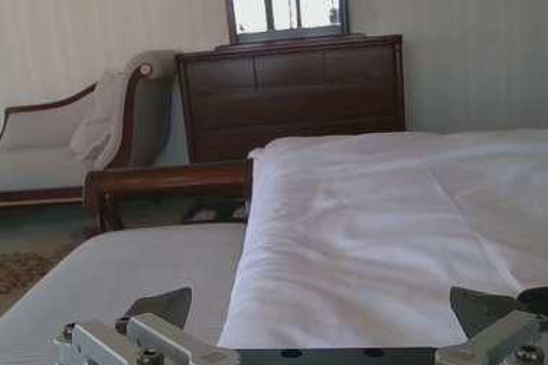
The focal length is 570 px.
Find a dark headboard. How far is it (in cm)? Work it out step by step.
Pixel: (248, 95)
Edges: (184, 108), (403, 83)
Span in the image = √((403 - 184)² + (108 - 83)²) = 220 px
True span ≈ 113.5 cm
Depth = focal length × true span / span in the image = 570 × 113.5 / 220 = 294.1 cm
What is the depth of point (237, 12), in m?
3.265
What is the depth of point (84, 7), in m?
3.321
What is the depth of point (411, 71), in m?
3.352
